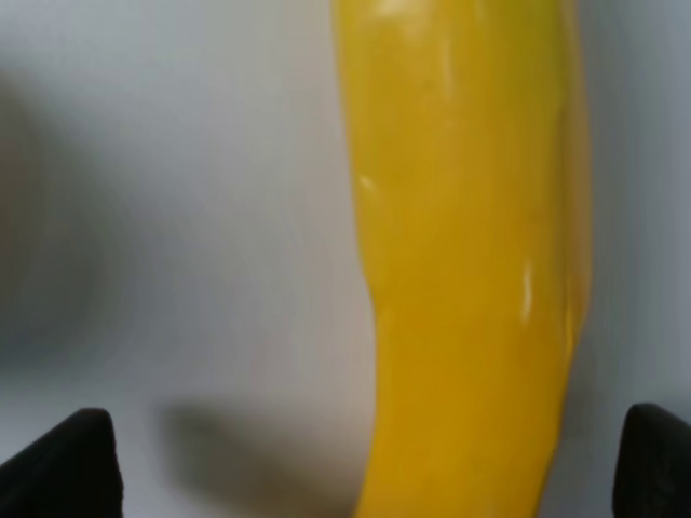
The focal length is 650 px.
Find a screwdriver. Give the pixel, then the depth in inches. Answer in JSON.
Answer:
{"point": null, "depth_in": null}
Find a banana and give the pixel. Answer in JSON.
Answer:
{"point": [464, 260]}
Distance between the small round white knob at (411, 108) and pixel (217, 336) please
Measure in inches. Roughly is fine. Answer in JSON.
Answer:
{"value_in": null}
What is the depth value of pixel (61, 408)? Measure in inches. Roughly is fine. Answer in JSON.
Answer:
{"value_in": 6}
